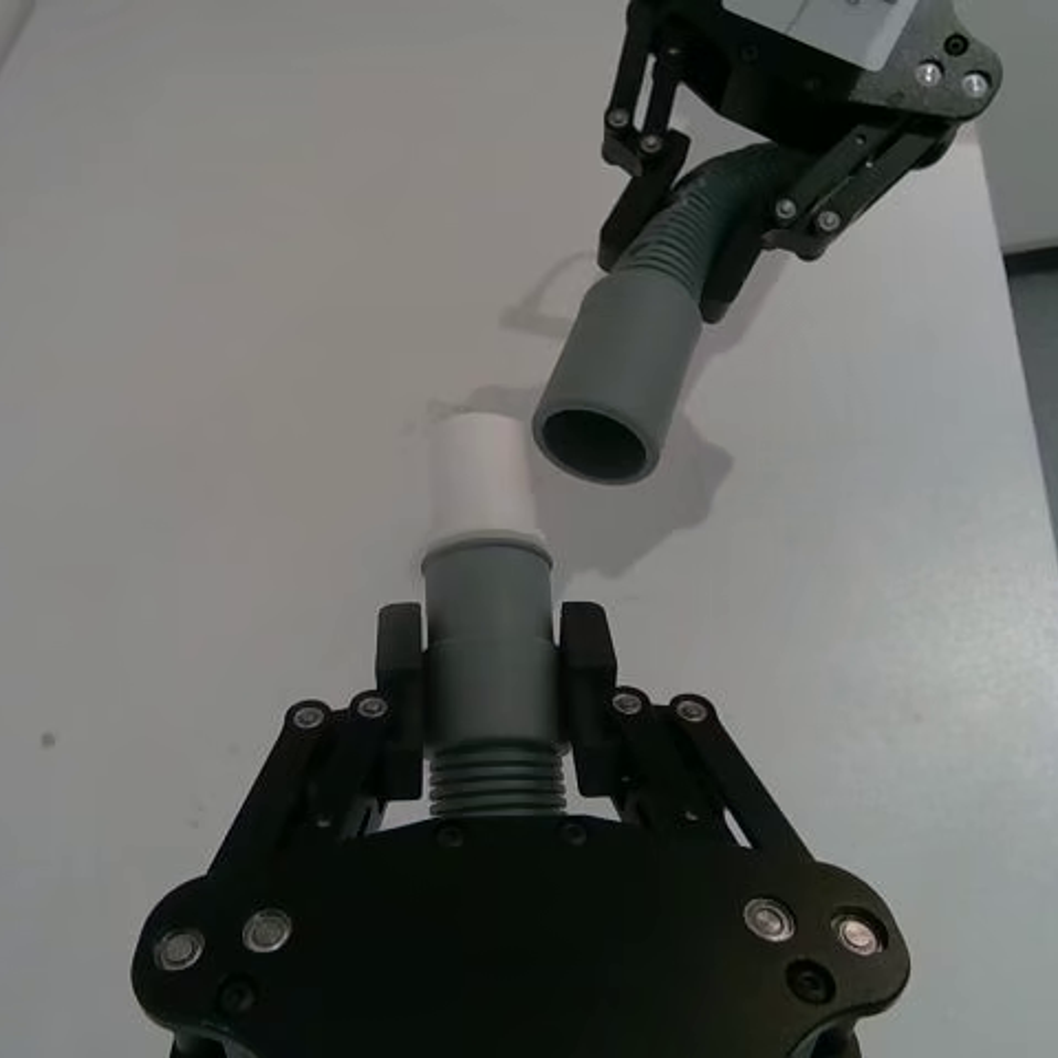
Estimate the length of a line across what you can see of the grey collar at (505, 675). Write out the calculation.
Physical size ≈ 2.4 cm
Edge pixels: (424, 675), (556, 675)
Size in pixels = 556 − 424 = 132 px
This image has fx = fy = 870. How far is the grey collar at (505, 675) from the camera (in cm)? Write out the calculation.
Distance = focal length × physical size / size in pixels = 870 × 2.4 / 132 = 15.8 cm
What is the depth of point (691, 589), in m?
0.290
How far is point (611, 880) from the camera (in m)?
0.110
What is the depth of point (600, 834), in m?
0.119
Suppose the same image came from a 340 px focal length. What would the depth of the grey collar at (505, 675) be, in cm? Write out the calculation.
Distance = focal length × physical size / size in pixels = 340 × 2.4 / 132 = 6.2 cm
